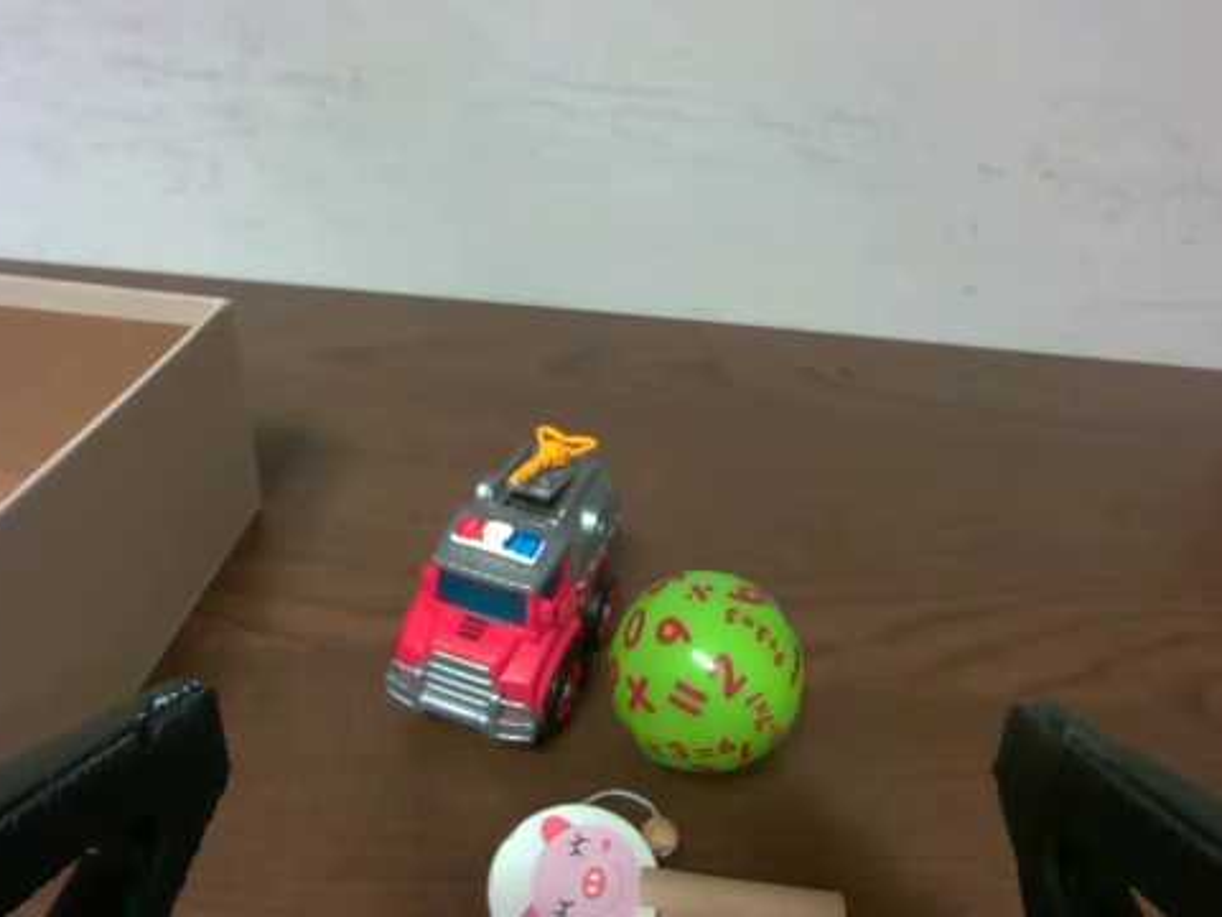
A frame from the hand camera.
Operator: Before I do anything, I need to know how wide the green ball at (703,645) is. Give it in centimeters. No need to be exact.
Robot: 6 centimeters.
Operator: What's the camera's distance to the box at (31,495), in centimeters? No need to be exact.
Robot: 22 centimeters.
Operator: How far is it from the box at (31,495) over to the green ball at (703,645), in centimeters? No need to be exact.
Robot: 19 centimeters.
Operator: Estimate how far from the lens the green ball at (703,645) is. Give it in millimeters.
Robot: 252 millimeters.
